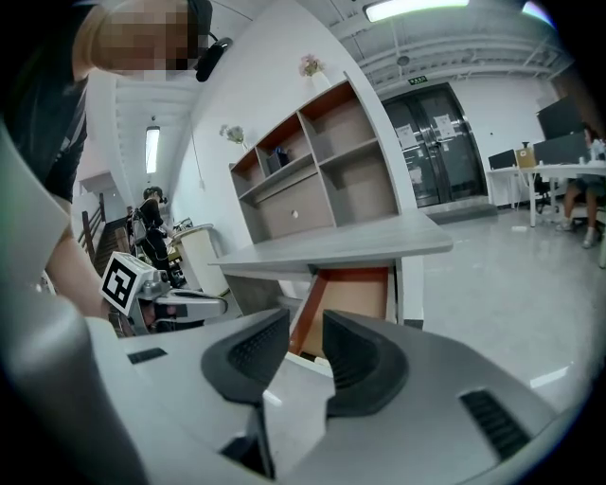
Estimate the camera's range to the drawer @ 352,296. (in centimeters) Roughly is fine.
Around 28 centimeters
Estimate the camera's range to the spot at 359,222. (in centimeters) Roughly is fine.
Around 46 centimeters
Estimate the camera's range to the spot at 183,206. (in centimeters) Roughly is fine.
Around 201 centimeters
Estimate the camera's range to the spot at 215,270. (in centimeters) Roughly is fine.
Around 111 centimeters
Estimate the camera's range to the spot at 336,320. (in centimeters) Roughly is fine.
Around 9 centimeters
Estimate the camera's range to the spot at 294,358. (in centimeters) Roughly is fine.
Around 16 centimeters
